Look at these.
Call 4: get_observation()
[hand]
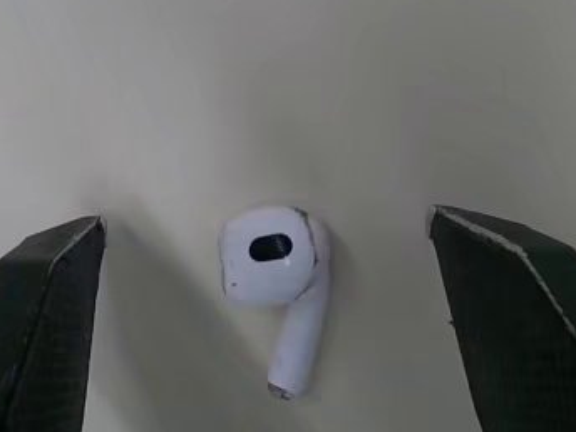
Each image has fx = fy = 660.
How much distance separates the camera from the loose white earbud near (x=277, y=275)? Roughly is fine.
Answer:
Approximately 10 cm
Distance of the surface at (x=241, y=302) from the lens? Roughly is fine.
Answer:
Approximately 10 cm
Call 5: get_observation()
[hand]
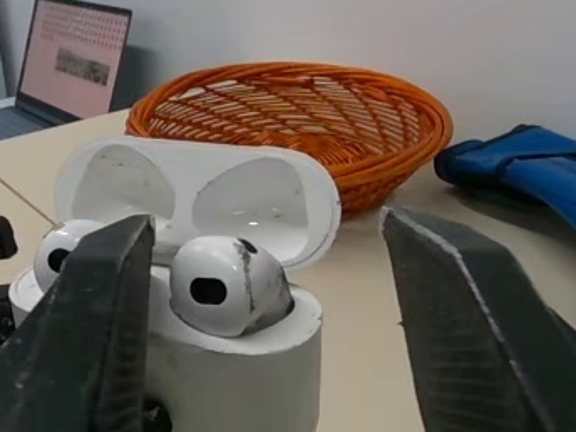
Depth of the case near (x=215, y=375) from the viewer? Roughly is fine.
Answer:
Approximately 11 cm
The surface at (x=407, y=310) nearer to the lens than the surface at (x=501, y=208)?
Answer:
Yep
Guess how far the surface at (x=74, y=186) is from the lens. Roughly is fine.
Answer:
Approximately 13 cm
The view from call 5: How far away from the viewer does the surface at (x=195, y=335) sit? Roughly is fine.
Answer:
Approximately 11 cm
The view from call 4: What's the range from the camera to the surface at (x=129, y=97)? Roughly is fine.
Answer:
Approximately 10 cm
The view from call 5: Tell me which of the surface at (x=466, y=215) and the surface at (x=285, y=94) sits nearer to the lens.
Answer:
The surface at (x=466, y=215)
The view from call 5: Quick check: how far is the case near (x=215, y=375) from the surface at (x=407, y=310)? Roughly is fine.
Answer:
Approximately 3 cm
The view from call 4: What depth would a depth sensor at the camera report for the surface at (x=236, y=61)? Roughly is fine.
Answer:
Approximately 10 cm
